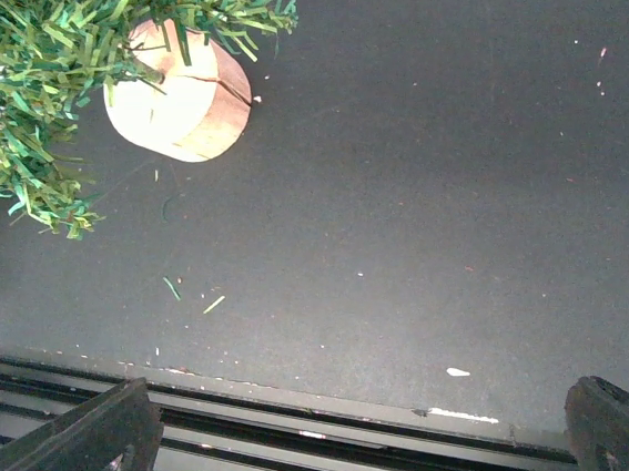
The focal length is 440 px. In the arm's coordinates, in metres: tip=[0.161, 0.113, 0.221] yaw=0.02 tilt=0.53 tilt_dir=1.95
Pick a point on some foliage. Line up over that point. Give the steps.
Foliage: pixel (64, 31)
Where the gripper would land: (424, 309)
Gap right in the image ≈ -0.095 m
Gap up in the image ≈ 0.104 m
Image right, in the arm's axes = (cos(yaw), sin(yaw)) = (cos(0.02), sin(0.02)) = (1.000, 0.020)
Image up, in the arm's axes = (-sin(yaw), cos(yaw)) = (-0.020, 1.000)
Move = gap right · image right + gap up · image up = -0.095 · (1.000, 0.020) + 0.104 · (-0.020, 1.000) = (-0.097, 0.102) m
Target = tip + move = (0.161, 0.113) + (-0.097, 0.102) = (0.064, 0.215) m
Length of the move = √((-0.097)² + 0.102²) = 0.141 m
Lined up before moving (within 0.02 m)? 0.141 ≥ 0.02, so no
